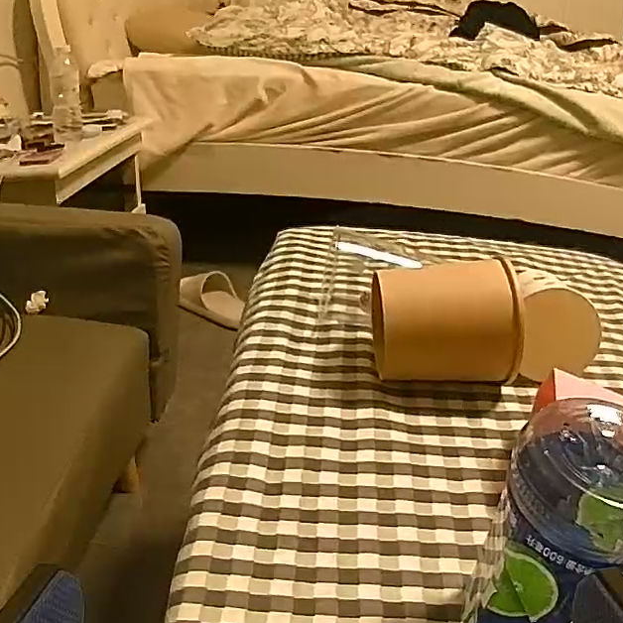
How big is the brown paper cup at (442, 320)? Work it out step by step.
Real size ≈ 9.2 cm
Endpoints: (372, 320), (519, 320)
Size in pixels = 519 - 372 = 147 px
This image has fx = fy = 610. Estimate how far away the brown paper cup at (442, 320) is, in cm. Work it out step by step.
Distance from the camera = focal length * real size / size in pixels = 610 * 9.2 / 147 = 38.2 cm
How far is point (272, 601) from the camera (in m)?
0.267
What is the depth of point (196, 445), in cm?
112.2
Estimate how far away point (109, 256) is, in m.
0.832
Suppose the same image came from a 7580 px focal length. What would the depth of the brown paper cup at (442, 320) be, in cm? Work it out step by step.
Distance from the camera = focal length * real size / size in pixels = 7580 * 9.2 / 147 = 474.4 cm
